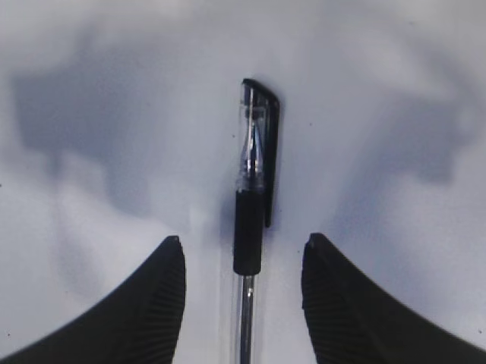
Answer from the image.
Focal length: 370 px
What's the distance between the gripper's fingertips and the pen near (250, 212)? Answer in m. Reply in plain English.
The gap between the jaw tips and the pen near (250, 212) is about 0.013 metres.
